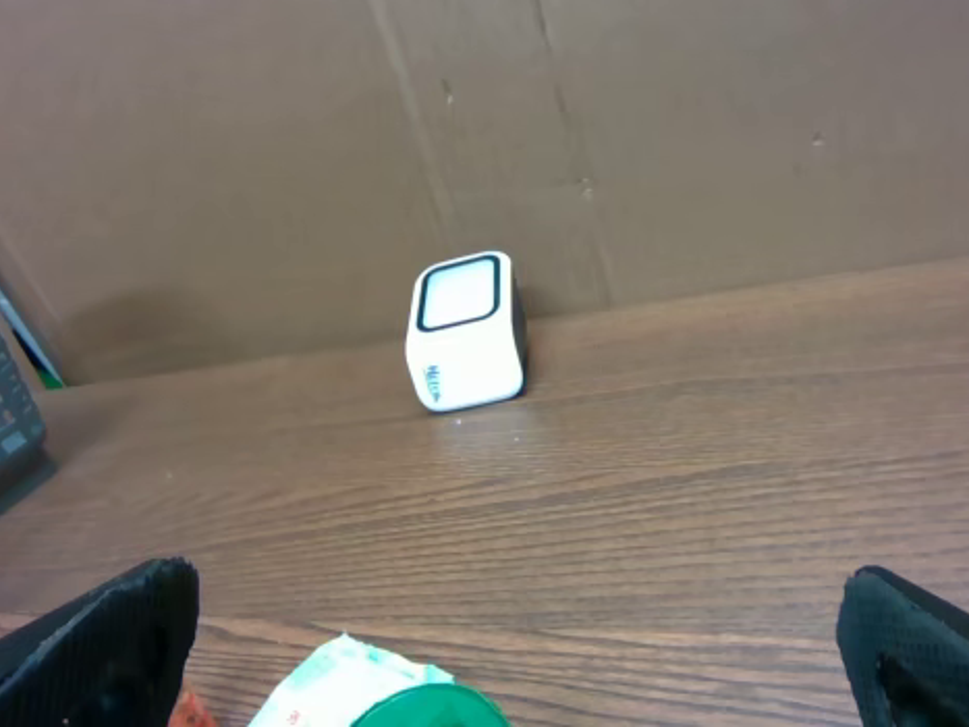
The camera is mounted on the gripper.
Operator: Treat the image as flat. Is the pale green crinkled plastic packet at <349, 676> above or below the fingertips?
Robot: below
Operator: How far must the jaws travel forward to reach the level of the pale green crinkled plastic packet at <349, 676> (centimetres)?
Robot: 13.2
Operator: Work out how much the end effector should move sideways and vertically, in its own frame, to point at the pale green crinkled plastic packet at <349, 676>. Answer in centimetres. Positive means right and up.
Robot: -7.5, -17.6
